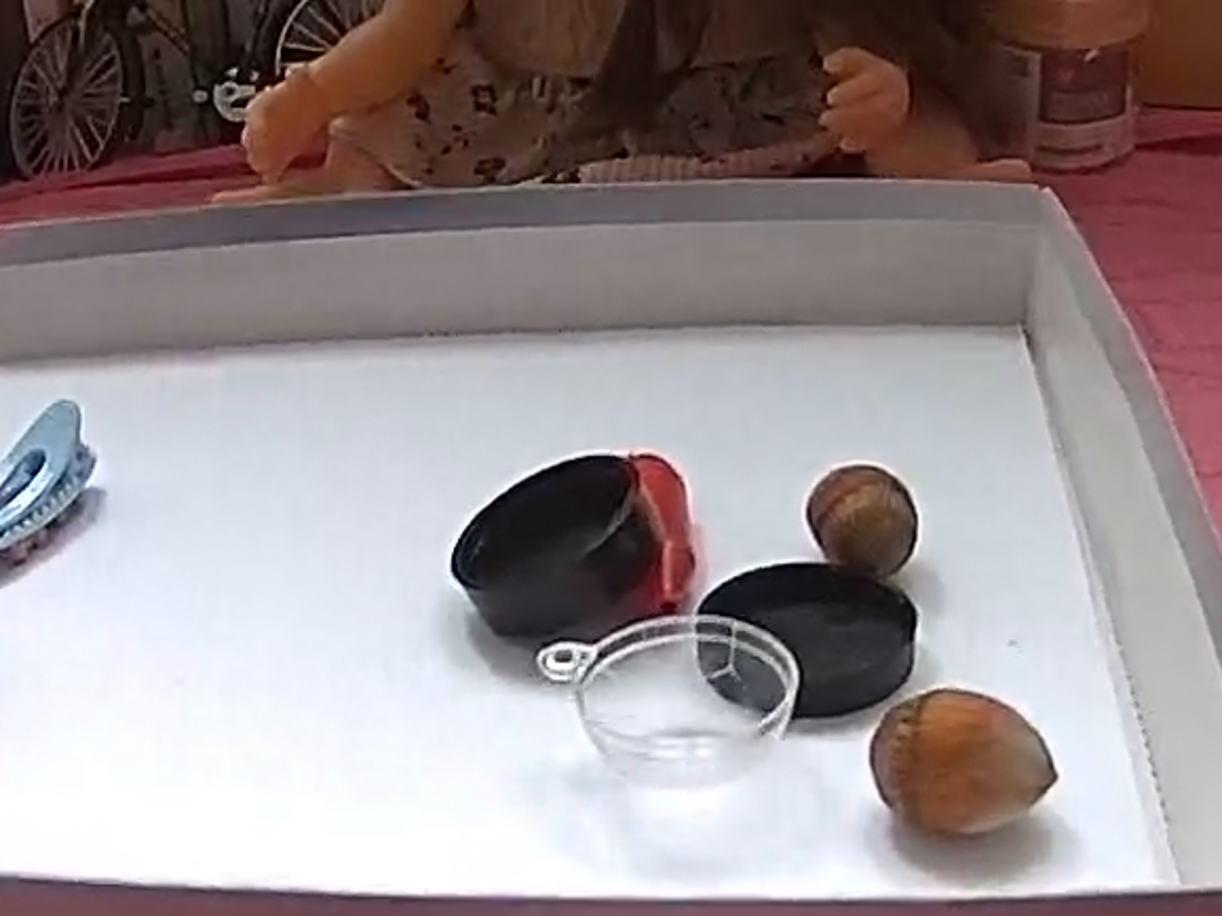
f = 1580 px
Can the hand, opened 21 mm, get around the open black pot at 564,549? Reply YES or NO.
NO.
